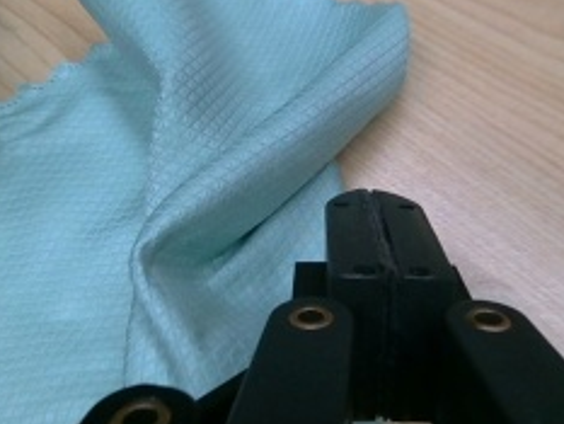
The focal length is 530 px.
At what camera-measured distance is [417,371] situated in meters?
0.080

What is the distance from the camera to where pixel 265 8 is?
7.43 inches

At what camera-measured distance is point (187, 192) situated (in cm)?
12.1

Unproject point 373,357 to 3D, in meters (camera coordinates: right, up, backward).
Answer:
(0.015, -0.023, -0.082)

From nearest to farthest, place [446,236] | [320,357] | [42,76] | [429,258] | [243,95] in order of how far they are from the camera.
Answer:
[320,357] → [429,258] → [446,236] → [243,95] → [42,76]

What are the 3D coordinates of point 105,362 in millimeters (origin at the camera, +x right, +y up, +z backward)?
(-47, -40, -145)

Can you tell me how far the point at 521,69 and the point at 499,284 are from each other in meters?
0.074

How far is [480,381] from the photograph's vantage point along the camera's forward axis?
0.060 m

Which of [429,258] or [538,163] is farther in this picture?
[538,163]

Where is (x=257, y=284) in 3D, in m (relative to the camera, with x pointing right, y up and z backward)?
(-0.006, -0.019, -0.140)

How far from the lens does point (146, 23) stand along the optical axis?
159mm

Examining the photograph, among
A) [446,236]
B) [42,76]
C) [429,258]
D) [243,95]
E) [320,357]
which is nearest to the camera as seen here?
[320,357]

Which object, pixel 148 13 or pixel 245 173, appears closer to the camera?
pixel 245 173

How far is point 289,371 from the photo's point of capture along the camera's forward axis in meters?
0.062

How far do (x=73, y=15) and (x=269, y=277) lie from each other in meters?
0.128

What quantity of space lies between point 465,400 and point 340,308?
21mm

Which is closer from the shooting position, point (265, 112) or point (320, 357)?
point (320, 357)

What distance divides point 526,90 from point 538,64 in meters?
0.012

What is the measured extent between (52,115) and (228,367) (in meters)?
0.111

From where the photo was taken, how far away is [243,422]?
54 mm

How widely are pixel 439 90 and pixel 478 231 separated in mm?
49

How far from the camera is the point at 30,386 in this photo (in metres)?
0.145

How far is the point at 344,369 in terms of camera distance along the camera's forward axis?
6.2 centimetres
